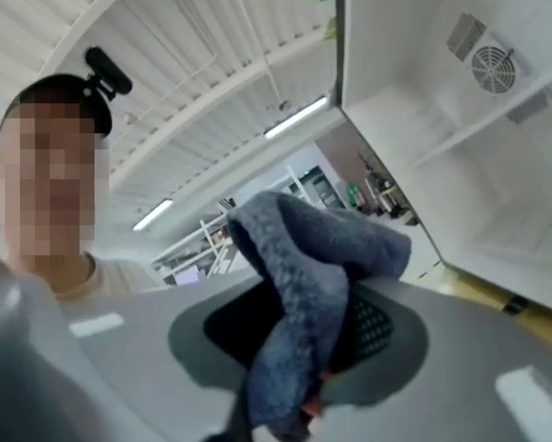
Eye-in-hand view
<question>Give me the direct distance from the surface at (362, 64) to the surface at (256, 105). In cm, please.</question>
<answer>From the surface at (362, 64) to the surface at (256, 105) it is 276.6 centimeters.</answer>
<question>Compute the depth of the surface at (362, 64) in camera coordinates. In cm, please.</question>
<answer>The surface at (362, 64) appears at a camera distance of 21.5 centimeters.</answer>
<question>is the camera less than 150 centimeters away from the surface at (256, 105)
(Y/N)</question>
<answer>N</answer>
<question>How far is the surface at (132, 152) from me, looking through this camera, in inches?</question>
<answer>Seen from the camera, the surface at (132, 152) lies at a depth of 85.2 inches.</answer>
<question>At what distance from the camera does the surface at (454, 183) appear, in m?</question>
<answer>In camera coordinates, the surface at (454, 183) has a depth of 0.292 meters.</answer>
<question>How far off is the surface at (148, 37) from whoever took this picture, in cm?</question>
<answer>The range from the camera to the surface at (148, 37) is 96.3 centimeters.</answer>
